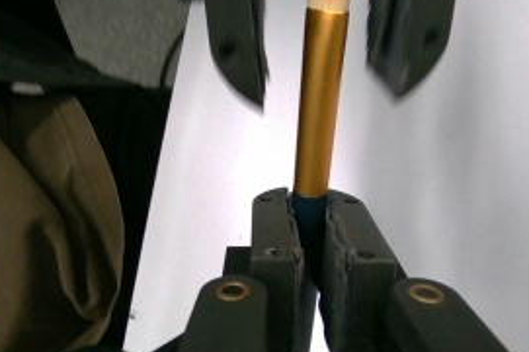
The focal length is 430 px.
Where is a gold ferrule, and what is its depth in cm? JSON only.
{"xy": [326, 24], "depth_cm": 7.2}
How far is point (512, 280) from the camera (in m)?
0.18
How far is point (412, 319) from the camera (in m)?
0.06
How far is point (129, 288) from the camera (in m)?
0.30
